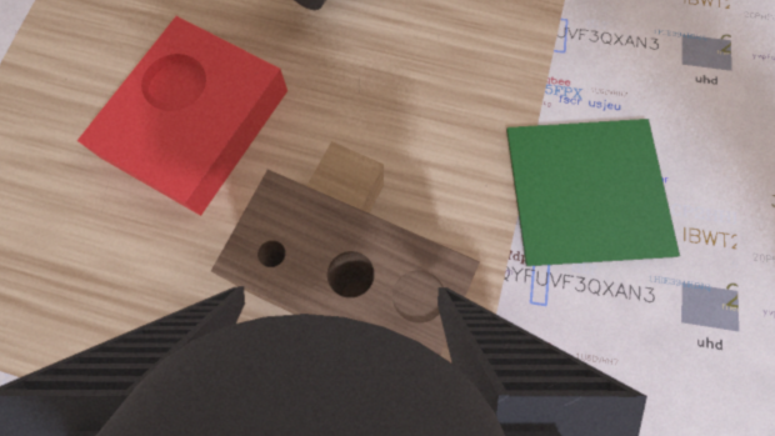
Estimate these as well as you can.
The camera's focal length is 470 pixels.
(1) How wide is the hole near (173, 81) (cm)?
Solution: 3.7
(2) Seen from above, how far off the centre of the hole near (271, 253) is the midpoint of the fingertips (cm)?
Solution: 3.7
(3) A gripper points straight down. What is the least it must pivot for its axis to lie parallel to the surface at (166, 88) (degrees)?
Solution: 90
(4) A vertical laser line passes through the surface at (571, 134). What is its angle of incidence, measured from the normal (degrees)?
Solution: 0
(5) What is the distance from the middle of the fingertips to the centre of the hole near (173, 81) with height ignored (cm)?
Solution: 16.7
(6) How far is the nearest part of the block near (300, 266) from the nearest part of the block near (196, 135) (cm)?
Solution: 4.8
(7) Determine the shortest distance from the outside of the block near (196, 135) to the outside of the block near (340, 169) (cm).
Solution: 5.2
